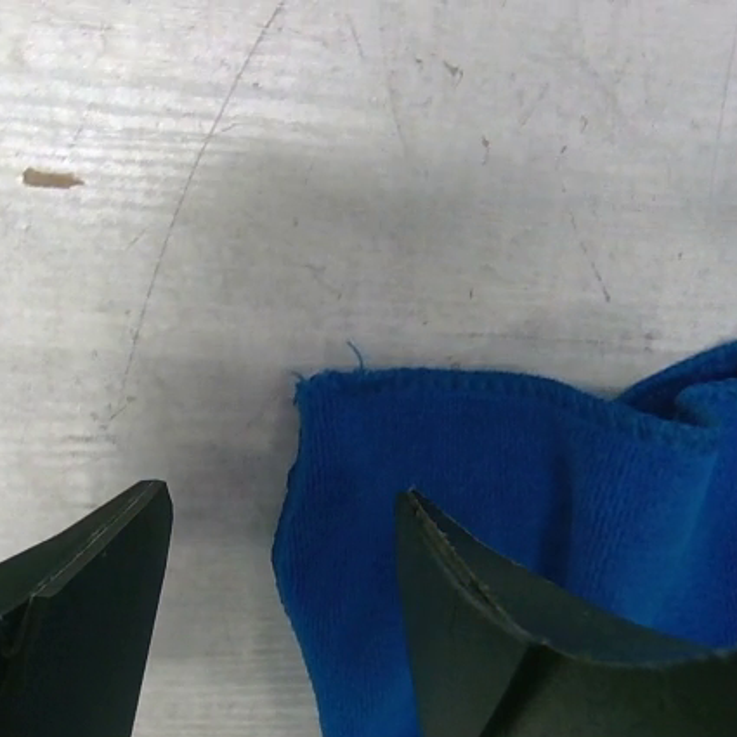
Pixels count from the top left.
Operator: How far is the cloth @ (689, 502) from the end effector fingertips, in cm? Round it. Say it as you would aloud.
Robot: ten centimetres
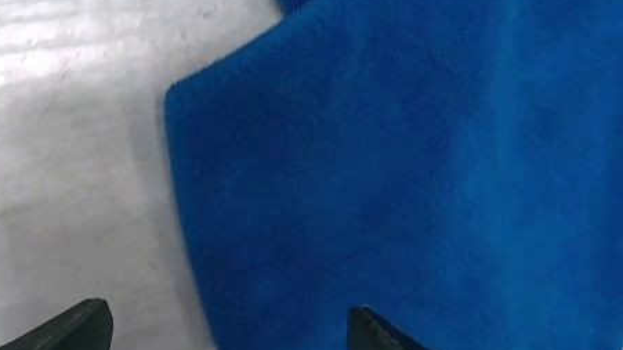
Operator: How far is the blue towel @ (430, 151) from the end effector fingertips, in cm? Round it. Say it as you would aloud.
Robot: nine centimetres
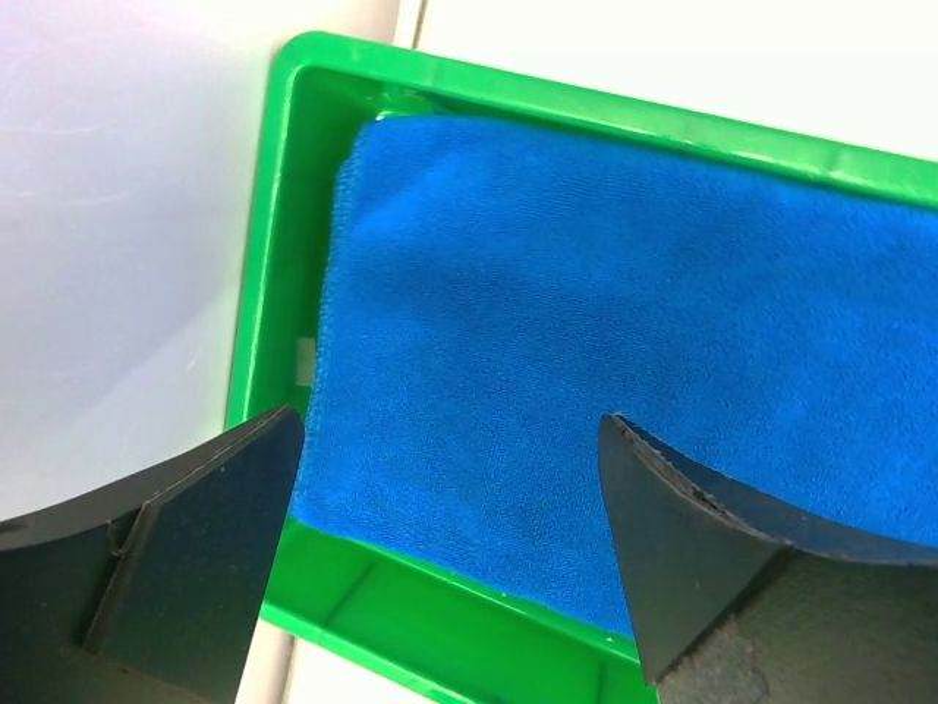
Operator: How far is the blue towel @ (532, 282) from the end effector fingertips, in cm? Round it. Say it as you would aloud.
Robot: eight centimetres
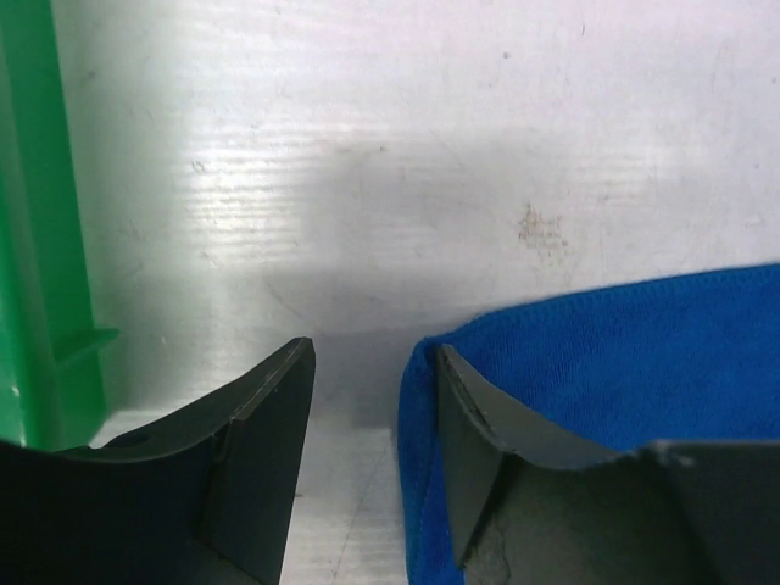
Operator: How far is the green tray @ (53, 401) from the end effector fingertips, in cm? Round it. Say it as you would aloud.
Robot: eight centimetres
